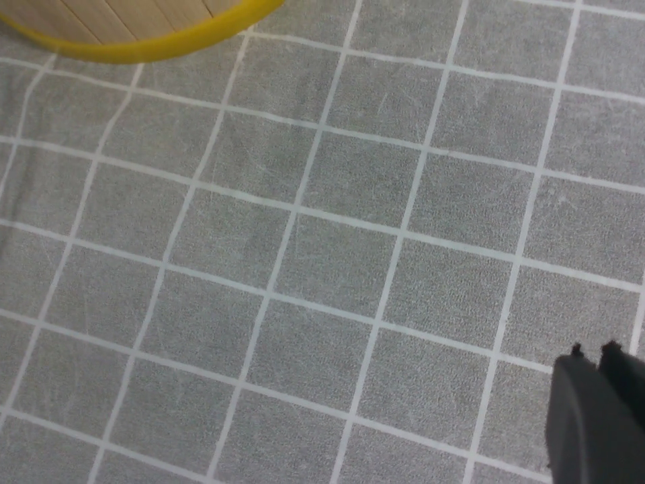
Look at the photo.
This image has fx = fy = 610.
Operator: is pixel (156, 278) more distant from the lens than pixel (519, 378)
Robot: yes
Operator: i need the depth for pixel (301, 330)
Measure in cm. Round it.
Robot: 26 cm
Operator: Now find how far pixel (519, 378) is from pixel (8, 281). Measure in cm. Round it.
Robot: 23 cm
